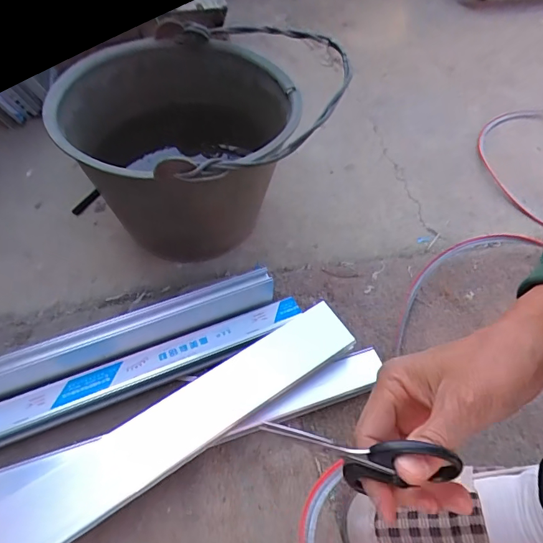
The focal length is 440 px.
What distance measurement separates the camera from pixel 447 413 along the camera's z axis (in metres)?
0.252

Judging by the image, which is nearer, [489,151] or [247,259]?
[247,259]

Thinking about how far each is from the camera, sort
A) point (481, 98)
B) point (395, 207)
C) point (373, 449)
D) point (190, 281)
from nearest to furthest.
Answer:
point (373, 449)
point (190, 281)
point (395, 207)
point (481, 98)

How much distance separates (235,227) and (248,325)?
0.562ft

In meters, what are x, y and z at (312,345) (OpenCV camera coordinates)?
(0.077, 0.137, 0.820)

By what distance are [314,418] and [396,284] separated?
9.40 inches

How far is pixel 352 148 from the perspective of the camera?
826mm

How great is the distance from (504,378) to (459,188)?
61.6 cm

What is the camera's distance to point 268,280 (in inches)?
21.93

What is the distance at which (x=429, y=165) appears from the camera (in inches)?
32.69

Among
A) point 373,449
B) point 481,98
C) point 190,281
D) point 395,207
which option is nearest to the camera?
point 373,449

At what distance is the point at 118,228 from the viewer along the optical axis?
2.237ft

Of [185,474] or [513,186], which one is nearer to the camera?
[185,474]

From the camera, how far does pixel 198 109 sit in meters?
0.688

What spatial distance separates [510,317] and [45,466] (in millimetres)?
459

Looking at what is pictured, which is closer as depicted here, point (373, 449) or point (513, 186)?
point (373, 449)

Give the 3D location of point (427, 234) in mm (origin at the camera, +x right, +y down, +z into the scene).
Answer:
(250, -60, 708)

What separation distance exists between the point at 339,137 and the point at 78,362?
600 mm

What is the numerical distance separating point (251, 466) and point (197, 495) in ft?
0.204

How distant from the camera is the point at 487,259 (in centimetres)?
68.2

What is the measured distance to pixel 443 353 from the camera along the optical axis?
0.923 ft

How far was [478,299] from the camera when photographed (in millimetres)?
636

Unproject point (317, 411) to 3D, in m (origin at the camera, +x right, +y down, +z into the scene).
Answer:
(0.055, 0.165, 0.521)
